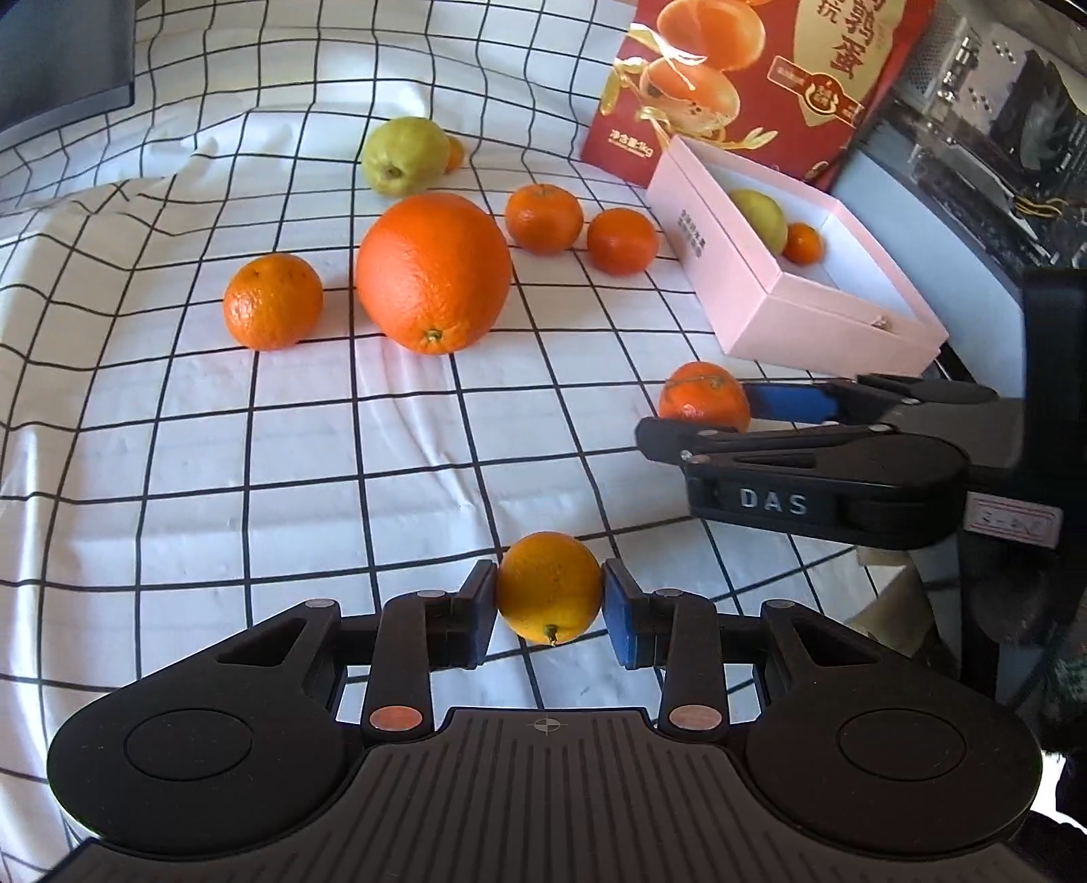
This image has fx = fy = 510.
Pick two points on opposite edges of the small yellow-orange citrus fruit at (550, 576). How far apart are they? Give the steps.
Physical span ≈ 3.2 cm
Endpoints: (546, 645), (553, 532)
Apparent span = sqrt((553 - 546)^2 + (645 - 532)^2) = 113 px
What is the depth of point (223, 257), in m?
0.24
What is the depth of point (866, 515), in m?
0.12
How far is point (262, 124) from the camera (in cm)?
27.1
